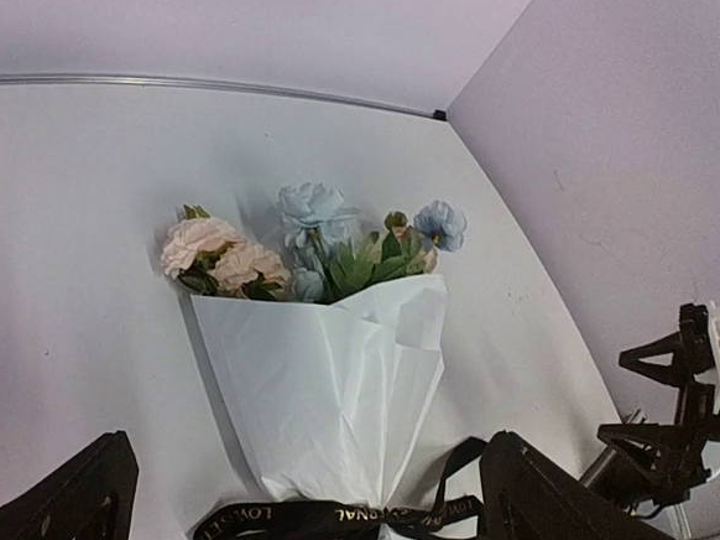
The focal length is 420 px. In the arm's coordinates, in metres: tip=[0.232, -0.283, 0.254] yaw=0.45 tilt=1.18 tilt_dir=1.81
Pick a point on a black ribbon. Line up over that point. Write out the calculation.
Black ribbon: at (287, 525)
Where the gripper would land: (167, 500)
Error right in the image ~ 0.079 m
Error up in the image ~ -0.013 m
Image right, in the arm's axes = (cos(yaw), sin(yaw)) = (cos(0.45), sin(0.45)) = (0.900, 0.435)
Image up, in the arm's axes = (-sin(yaw), cos(yaw)) = (-0.435, 0.900)
Move = error right * image right + error up * image up = 0.079 * (0.900, 0.435) + (-0.013) * (-0.435, 0.900) = (0.077, 0.023) m
Target = tip + move = (0.232, -0.283) + (0.077, 0.023) = (0.309, -0.260) m
Distance to move = sqrt(0.077**2 + 0.023**2) = 0.080 m
Lined up already (within 0.02 m)? 0.080 >= 0.02, so no
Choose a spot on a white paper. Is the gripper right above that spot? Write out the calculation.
White paper: at (328, 387)
Where the gripper would land: (167, 500)
Error right in the image ~ 0.084 m
Error up in the image ~ 0.082 m
Image right, in the arm's axes = (cos(yaw), sin(yaw)) = (cos(0.45), sin(0.45)) = (0.900, 0.435)
Image up, in the arm's axes = (-sin(yaw), cos(yaw)) = (-0.435, 0.900)
Move = error right * image right + error up * image up = 0.084 * (0.900, 0.435) + 0.082 * (-0.435, 0.900) = (0.040, 0.110) m
Target = tip + move = (0.232, -0.283) + (0.040, 0.110) = (0.272, -0.173) m
Distance to move = sqrt(0.040**2 + 0.110**2) = 0.117 m
Lined up (within 0.02 m)? 0.117 >= 0.02, so no
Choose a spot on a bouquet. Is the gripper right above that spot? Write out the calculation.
Bouquet: at (322, 328)
Where the gripper would land: (167, 500)
Error right in the image ~ 0.073 m
Error up in the image ~ 0.118 m
Image right, in the arm's axes = (cos(yaw), sin(yaw)) = (cos(0.45), sin(0.45)) = (0.900, 0.435)
Image up, in the arm's axes = (-sin(yaw), cos(yaw)) = (-0.435, 0.900)
Move = error right * image right + error up * image up = 0.073 * (0.900, 0.435) + 0.118 * (-0.435, 0.900) = (0.014, 0.138) m
Target = tip + move = (0.232, -0.283) + (0.014, 0.138) = (0.246, -0.145) m
Distance to move = sqrt(0.014**2 + 0.138**2) = 0.139 m
Lined up (within 0.02 m)? 0.139 >= 0.02, so no
